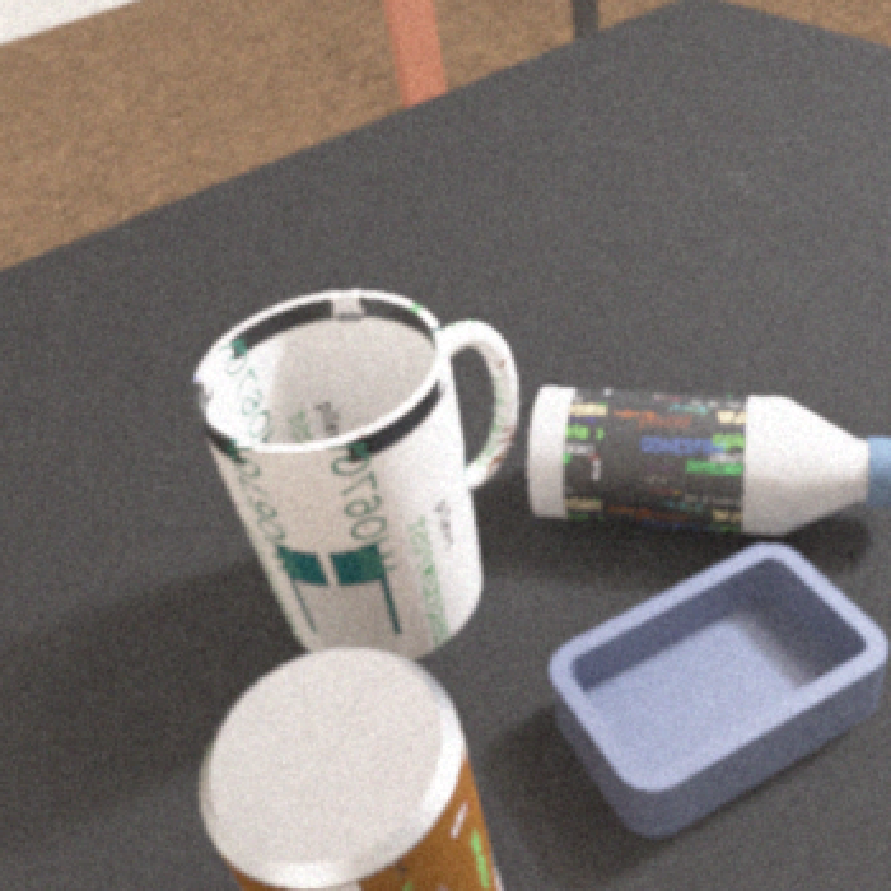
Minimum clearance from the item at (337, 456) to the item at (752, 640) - 57 mm
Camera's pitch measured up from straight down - 49 deg
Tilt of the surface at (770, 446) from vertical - 59 deg
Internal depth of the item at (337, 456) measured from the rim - 127 mm
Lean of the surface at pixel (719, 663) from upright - 90 deg
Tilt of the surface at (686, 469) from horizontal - 54 deg
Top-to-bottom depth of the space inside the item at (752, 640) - 25 mm
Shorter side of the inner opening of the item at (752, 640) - 55 mm
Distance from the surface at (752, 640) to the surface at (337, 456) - 187 mm
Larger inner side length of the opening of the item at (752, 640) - 100 mm
